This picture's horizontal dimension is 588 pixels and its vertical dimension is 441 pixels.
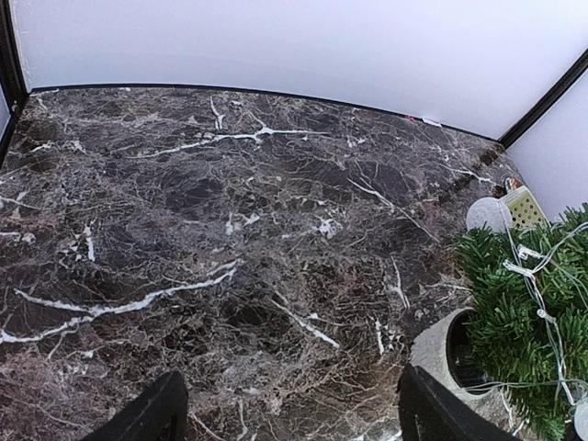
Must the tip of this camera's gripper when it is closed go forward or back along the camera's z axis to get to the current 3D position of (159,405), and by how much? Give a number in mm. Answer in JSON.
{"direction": "back", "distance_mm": 21}

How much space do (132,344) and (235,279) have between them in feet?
0.389

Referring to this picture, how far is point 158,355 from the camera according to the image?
0.800 feet

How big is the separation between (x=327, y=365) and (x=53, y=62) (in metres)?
0.538

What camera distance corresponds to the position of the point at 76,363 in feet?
0.696

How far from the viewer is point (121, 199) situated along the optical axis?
1.002ft

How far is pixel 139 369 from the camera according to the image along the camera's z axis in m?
0.231

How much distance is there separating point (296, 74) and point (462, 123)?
0.483m

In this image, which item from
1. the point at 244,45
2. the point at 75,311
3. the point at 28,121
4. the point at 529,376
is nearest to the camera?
the point at 529,376

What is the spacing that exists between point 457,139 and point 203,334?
2.198 ft

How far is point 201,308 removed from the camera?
0.280 metres

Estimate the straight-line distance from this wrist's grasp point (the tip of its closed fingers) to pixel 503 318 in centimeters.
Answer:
18.9

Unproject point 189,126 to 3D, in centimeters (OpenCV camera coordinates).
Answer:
(-12.6, -12.5, 38.7)

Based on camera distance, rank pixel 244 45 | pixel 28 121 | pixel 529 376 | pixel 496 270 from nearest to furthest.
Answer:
pixel 529 376 < pixel 496 270 < pixel 28 121 < pixel 244 45

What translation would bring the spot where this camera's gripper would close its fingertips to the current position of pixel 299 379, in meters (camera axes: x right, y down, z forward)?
(0.010, 0.096, 0.181)

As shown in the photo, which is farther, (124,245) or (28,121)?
(28,121)

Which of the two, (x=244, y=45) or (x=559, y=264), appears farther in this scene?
(x=244, y=45)

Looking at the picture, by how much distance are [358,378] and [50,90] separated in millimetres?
548

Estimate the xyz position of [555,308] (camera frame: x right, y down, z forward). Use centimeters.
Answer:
(19.0, 6.1, 16.0)

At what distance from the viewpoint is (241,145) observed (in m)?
0.399

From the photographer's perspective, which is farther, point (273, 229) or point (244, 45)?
point (244, 45)

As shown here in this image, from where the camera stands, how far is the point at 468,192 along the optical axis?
53.8 cm

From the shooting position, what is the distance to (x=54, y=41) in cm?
30.8

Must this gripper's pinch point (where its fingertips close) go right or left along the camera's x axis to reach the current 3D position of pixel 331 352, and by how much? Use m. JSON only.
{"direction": "right", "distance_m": 0.043}

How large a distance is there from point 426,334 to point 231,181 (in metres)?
0.287

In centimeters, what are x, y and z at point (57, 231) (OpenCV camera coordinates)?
(-23.1, 1.0, 26.1)

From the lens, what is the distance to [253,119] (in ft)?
1.415
